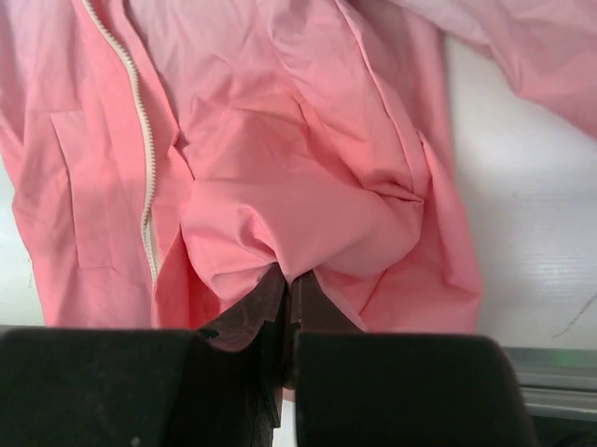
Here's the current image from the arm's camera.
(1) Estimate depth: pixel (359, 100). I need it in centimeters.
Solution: 21.9 cm
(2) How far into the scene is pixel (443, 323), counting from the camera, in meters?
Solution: 0.222 m
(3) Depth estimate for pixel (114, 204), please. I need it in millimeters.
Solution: 359 mm
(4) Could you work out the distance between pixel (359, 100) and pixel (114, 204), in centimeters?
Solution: 26.8 cm
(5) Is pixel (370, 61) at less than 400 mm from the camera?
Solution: yes
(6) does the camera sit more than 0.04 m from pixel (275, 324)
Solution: yes
